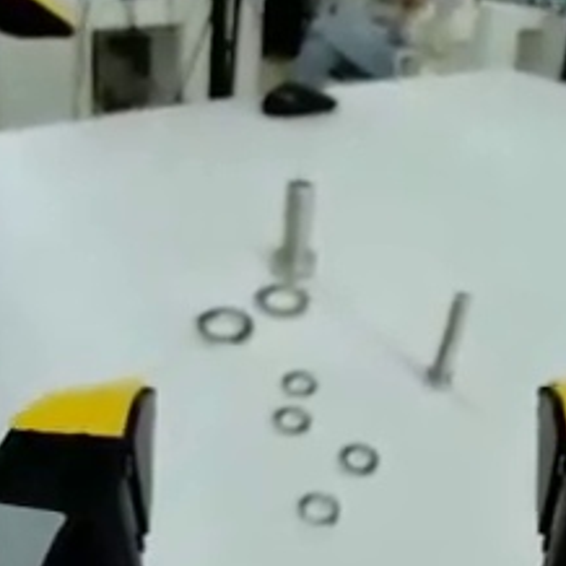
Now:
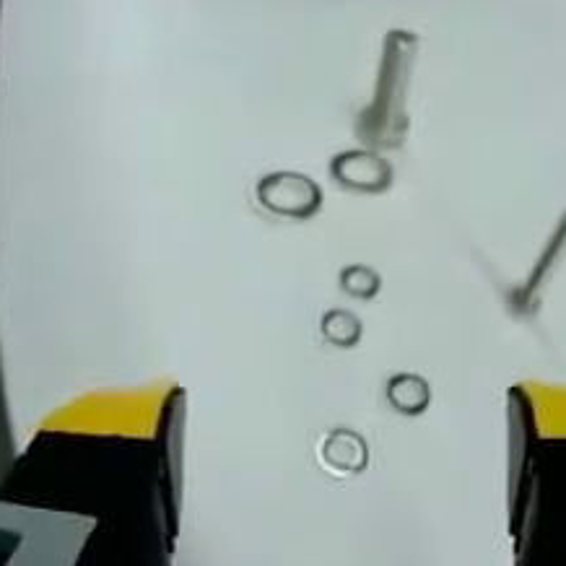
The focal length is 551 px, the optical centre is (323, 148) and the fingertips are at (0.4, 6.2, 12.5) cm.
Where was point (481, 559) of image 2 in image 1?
out of view
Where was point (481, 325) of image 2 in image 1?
[407, 400]
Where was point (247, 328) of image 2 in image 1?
[214, 430]
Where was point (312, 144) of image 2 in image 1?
[236, 282]
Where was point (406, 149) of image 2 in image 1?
[317, 277]
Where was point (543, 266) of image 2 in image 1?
[447, 343]
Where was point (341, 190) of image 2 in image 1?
[268, 317]
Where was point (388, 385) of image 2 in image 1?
[340, 455]
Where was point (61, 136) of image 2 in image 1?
[15, 297]
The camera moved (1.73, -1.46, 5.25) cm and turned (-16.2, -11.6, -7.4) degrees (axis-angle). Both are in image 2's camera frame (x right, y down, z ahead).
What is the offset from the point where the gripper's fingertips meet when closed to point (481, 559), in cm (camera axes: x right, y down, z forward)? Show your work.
Match in image 1: out of view, so can't triangulate
Depth ~ 14.2 cm
Right of the camera ~ 5.3 cm
Down from the camera ~ 13.9 cm
Offset = (right, down, depth) - fingertips = (5.3, 13.9, 14.2) - (0.4, 6.2, 12.5) = (4.9, 7.7, 1.7) cm
Between the fingers? no
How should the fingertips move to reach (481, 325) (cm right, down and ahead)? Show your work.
Match in image 1: (407, 400)
Lens distortion: too large to triangulate
Depth ~ 22.4 cm
Right of the camera ~ 6.9 cm
Down from the camera ~ 7.7 cm
Offset = (right, down, depth) - fingertips = (6.9, 7.7, 22.4) - (0.4, 6.2, 12.5) = (6.5, 1.5, 9.9) cm
Between the fingers? no
